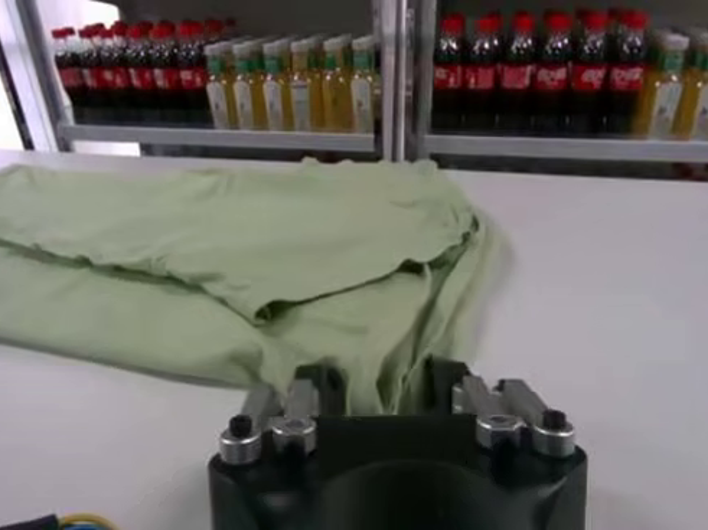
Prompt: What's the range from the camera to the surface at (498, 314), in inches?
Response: 11.5 inches

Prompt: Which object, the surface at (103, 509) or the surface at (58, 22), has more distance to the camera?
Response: the surface at (58, 22)

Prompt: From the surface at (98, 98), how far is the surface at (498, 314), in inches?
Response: 51.9 inches

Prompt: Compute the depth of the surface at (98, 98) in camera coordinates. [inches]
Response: 49.9 inches

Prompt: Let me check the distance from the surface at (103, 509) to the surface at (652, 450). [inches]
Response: 9.0 inches

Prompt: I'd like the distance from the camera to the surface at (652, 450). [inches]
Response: 7.8 inches

